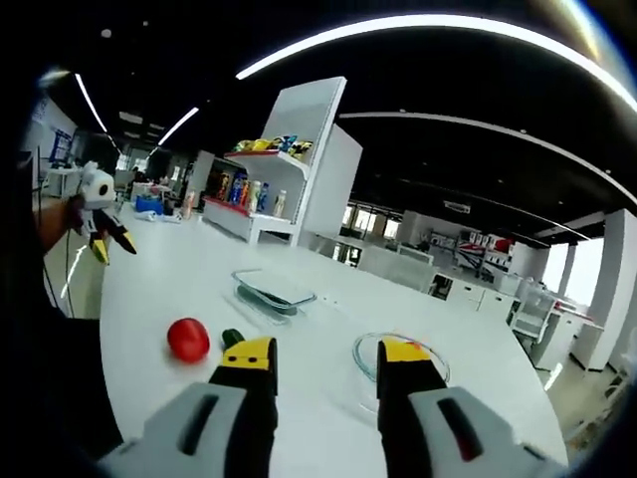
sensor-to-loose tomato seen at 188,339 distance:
0.216 metres
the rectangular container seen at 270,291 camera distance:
0.498 metres
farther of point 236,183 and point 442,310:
point 236,183
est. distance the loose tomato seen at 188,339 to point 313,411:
0.197 metres
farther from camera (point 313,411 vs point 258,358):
point 313,411
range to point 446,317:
0.726 metres
